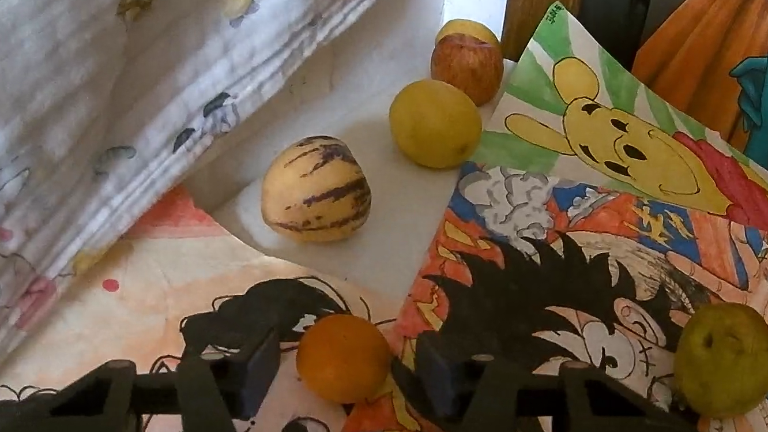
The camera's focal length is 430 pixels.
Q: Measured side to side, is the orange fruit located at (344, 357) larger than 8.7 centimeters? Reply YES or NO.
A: NO
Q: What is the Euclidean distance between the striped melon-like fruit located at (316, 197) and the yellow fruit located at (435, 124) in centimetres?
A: 9.9 centimeters
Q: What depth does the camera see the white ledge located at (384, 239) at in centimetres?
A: 22.1 centimeters
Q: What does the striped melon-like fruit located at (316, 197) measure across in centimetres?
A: 5.2 centimeters
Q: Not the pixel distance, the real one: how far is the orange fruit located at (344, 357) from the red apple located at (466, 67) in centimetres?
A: 26.9 centimeters
